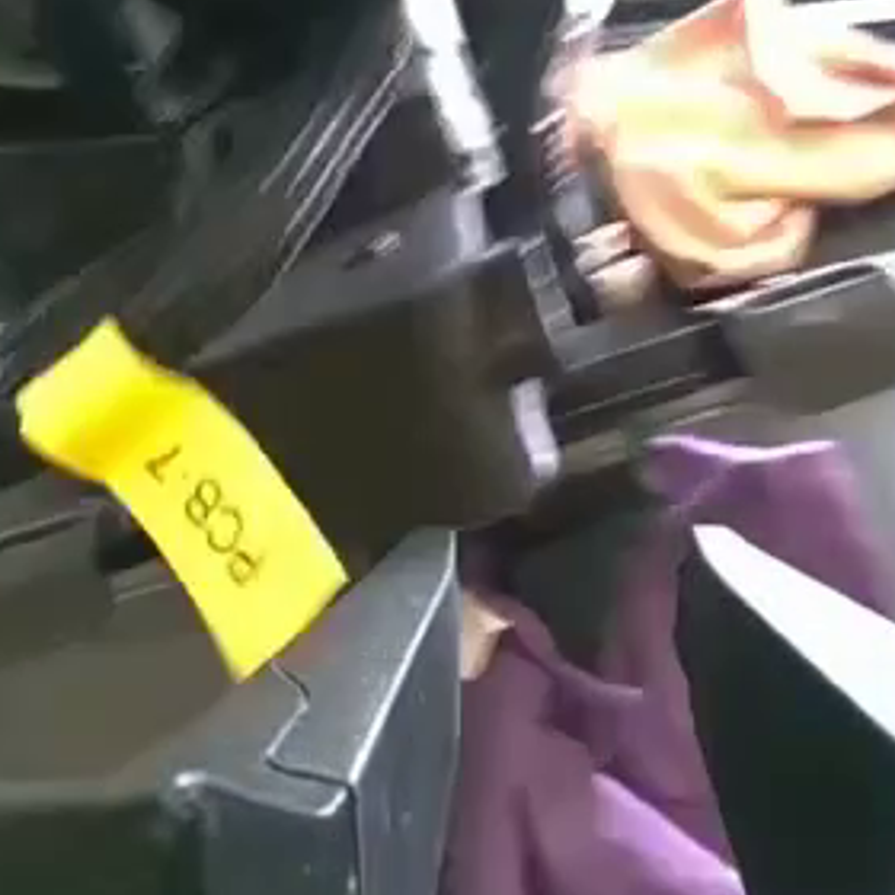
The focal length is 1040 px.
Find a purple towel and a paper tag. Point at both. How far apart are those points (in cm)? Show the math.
Purple towel: at (586, 871), depth ≈ 17.7 cm
Paper tag: at (126, 423), depth ≈ 12.1 cm
Offset in the image plane ≈ 9.9 cm
Depth offset = 17.7 - 12.1 = 5.6 cm
Distance = √(offset in the image plane² + depth offset²) = √(9.9² + 5.6²) = 11.4 cm
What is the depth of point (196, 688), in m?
0.260
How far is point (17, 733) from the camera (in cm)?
24.9
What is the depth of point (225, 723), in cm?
6.5
